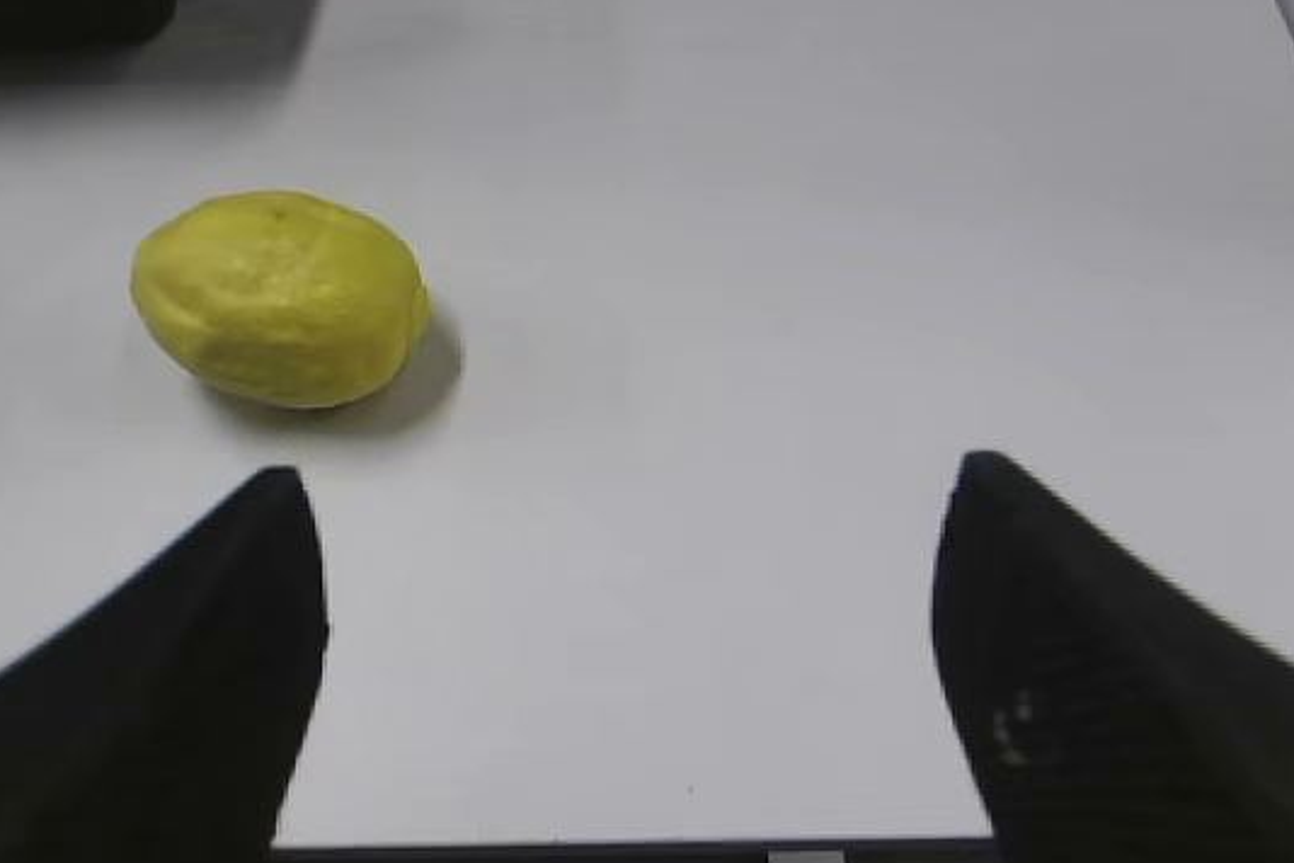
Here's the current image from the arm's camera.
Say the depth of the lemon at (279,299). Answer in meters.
0.337 meters, roughly.
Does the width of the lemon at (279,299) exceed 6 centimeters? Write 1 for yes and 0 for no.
1
